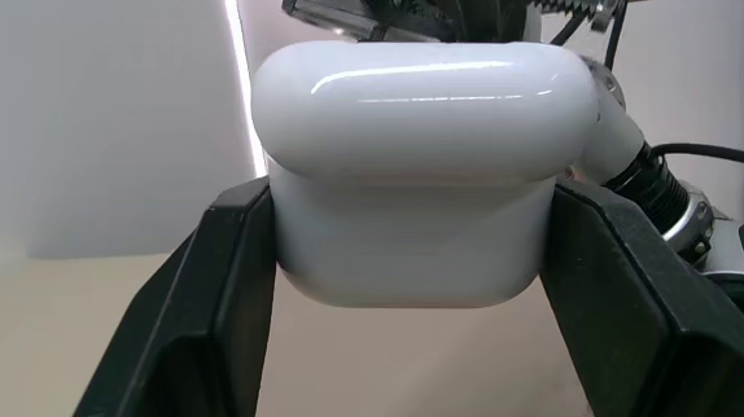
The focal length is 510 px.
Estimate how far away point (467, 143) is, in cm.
7.1
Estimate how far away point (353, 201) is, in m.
0.084
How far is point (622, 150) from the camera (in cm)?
29.0
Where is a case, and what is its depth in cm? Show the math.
Pixel: (423, 171)
Opposite edges: (271, 174), (555, 174)
Size in pixels = 555 - 271 = 284 px
Real size ≈ 4.4 cm
Distance = focal length × real size / size in pixels = 510 × 4.4 / 284 = 7.9 cm
